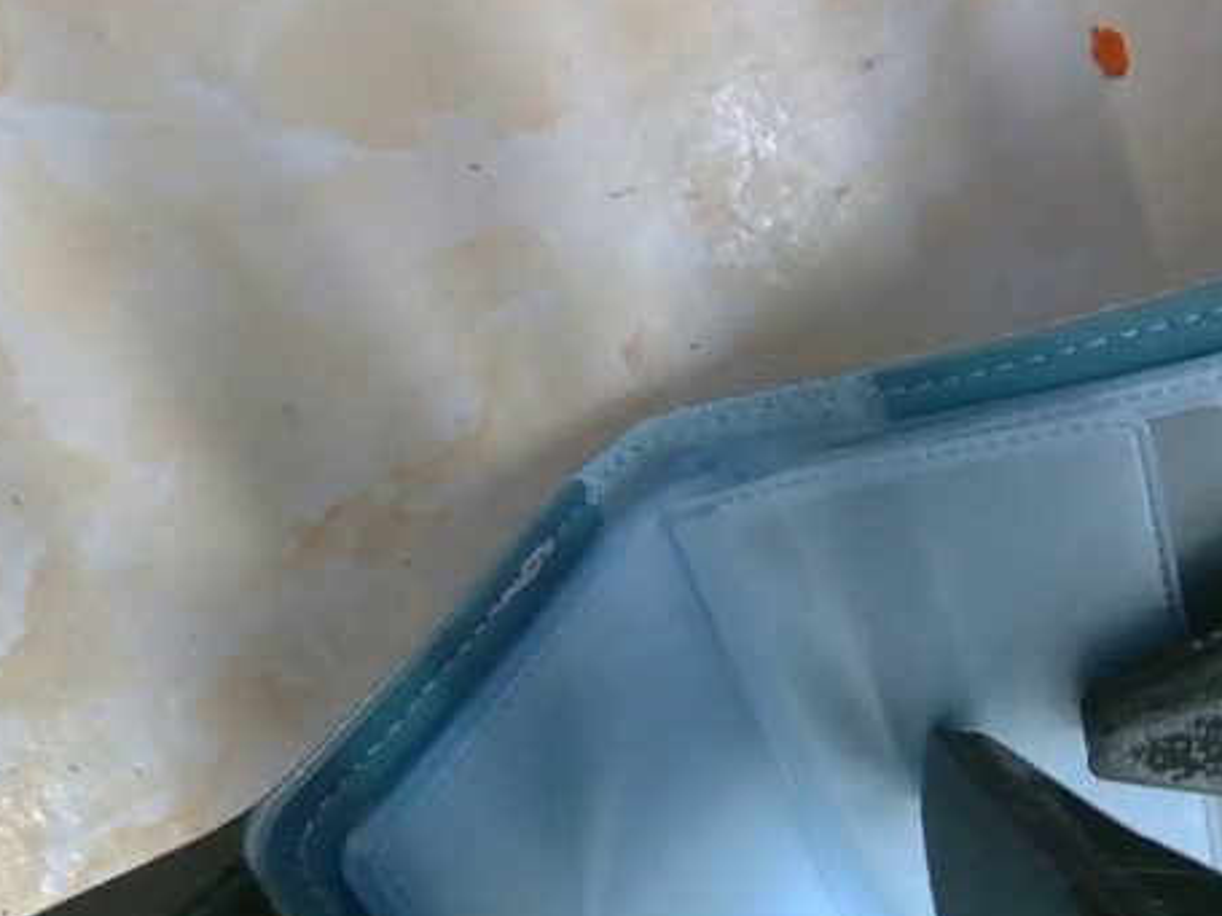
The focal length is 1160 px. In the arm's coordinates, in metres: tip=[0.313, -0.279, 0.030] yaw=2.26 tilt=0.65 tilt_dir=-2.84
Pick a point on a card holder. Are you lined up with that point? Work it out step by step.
Card holder: at (549, 855)
Spot straight below the gripper: (666, 763)
Gap right in the picture ≈ -0.021 m
Gap up in the picture ≈ 0.004 m
Picture right, in the arm's axes = (cos(yaw), sin(yaw)) = (cos(2.26), sin(2.26)) = (-0.636, 0.772)
Picture up, in the arm's axes = (-sin(yaw), cos(yaw)) = (-0.772, -0.636)
Move = gap right × picture right + gap up × picture up = -0.021 × (-0.636, 0.772) + 0.004 × (-0.772, -0.636) = (0.010, -0.019) m
New position = tip + move = (0.313, -0.279) + (0.010, -0.019) = (0.323, -0.298) m
Length of the move = √(0.010² + (-0.019)²) = 0.021 m
Lined up (within 0.02 m)? 0.021 ≥ 0.02, so no
